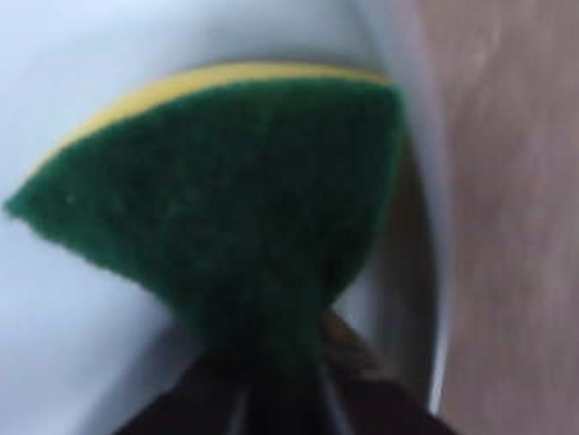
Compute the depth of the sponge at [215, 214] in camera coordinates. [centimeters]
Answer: Roughly 11 cm.
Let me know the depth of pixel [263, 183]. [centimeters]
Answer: The depth is 11 cm.
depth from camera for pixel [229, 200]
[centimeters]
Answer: 11 cm, roughly.
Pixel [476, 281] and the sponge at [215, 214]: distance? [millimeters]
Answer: My estimate is 180 mm.
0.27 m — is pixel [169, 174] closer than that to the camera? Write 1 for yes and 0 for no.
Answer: 1
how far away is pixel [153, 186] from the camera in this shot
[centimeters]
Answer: It's 11 cm away.
